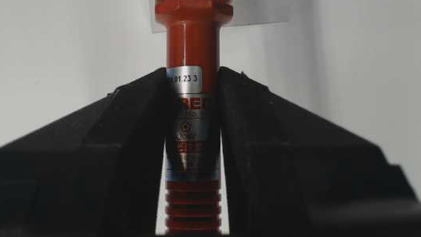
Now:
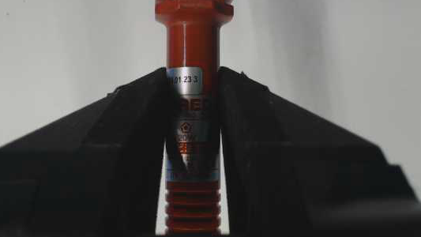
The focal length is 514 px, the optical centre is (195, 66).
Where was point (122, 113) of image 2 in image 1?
on the gripper
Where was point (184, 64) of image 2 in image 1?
moved
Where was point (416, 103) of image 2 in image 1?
out of view
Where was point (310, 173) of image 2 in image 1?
on the gripper
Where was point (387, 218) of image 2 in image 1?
on the gripper
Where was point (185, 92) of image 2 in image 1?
moved
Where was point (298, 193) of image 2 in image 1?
on the gripper
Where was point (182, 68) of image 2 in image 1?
moved
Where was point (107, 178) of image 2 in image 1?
on the gripper
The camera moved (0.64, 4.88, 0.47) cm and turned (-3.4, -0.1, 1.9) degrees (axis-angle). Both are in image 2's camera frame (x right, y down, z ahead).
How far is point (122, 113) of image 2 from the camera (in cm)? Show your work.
In image 1: it moves with the camera, so can't triangulate
Estimated depth ≈ 10.2 cm
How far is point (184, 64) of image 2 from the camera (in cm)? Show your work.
In image 1: it moved, so can't triangulate
Estimated depth ≈ 15.1 cm
